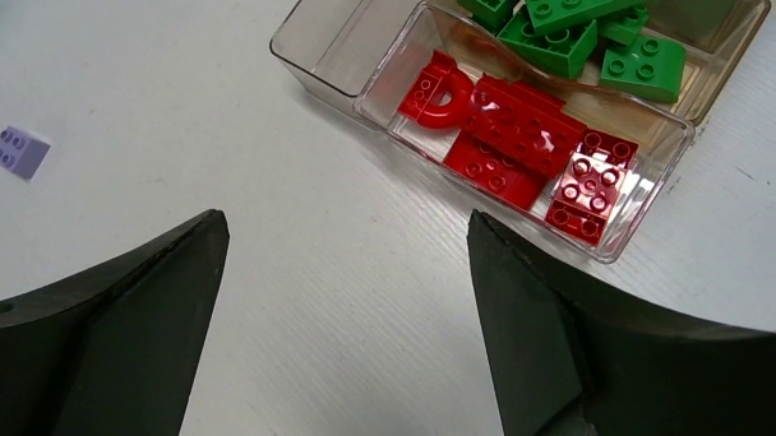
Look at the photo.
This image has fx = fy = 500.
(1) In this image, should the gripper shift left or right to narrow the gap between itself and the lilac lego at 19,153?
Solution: left
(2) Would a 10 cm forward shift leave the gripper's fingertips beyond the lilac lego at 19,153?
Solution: nope
